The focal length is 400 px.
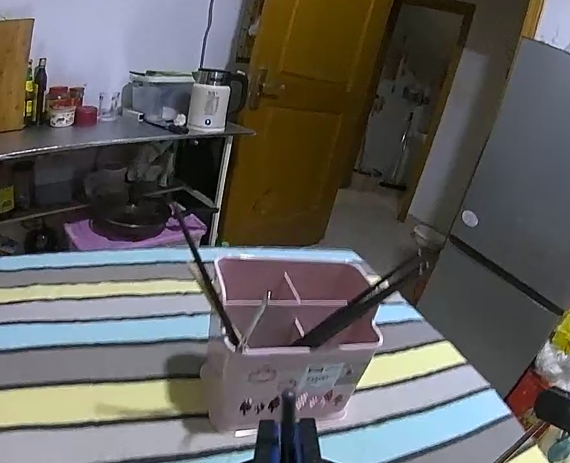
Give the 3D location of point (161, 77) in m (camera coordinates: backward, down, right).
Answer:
(-1.428, -0.621, -0.466)

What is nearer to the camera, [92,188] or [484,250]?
[484,250]

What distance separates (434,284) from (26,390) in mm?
1331

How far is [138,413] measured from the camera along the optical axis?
0.33 m

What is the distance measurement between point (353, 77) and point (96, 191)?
1.39 m

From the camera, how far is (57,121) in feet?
4.20

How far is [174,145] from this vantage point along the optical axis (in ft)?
5.54

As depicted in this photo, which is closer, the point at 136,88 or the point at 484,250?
the point at 484,250

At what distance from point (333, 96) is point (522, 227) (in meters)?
1.20

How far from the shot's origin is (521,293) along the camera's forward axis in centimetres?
113.8

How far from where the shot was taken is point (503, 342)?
3.909 feet

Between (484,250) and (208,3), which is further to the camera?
(208,3)

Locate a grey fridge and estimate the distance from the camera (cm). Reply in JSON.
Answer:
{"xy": [543, 207], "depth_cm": 106.3}

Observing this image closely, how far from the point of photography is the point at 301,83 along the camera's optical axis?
1783 mm

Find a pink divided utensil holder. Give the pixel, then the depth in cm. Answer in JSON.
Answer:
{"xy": [294, 363], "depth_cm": 31.9}

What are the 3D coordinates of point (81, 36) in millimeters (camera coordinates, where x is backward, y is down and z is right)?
(-1310, -831, -780)

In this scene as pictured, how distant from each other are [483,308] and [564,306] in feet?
0.97

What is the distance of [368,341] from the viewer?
0.36m

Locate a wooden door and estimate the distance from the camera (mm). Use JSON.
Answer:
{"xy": [310, 97], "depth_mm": 1869}

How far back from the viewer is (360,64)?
6.552ft

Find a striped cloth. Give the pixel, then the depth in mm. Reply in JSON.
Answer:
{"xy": [44, 388], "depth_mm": 325}
